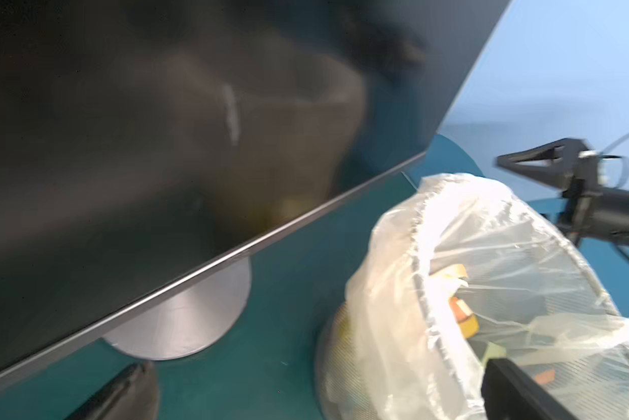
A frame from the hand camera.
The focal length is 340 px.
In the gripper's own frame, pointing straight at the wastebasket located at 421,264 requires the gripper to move down.
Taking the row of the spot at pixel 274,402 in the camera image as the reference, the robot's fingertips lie above it.
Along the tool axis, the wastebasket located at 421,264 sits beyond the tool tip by 12 cm.
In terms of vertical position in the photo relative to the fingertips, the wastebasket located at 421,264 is further up.
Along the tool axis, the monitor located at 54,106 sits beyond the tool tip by 5 cm.
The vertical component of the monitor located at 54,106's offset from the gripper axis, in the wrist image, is 5 cm up.
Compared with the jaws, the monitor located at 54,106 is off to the left.
